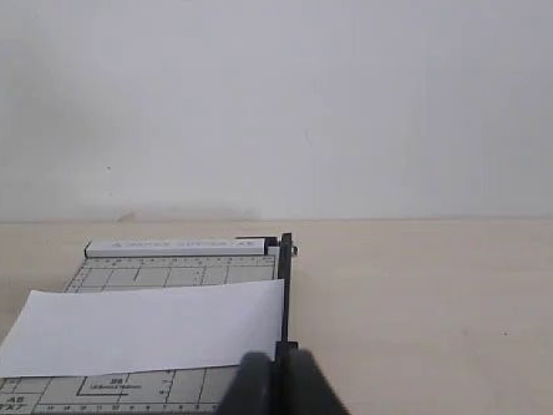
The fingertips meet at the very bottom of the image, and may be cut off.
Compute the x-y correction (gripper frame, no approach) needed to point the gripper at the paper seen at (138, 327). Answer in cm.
10.1 cm to the left and 15.8 cm down

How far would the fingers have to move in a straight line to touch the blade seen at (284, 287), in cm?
38.3 cm

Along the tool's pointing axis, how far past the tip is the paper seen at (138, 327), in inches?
12.1 in

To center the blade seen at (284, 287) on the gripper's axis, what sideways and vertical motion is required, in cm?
0.9 cm to the right and 14.8 cm down

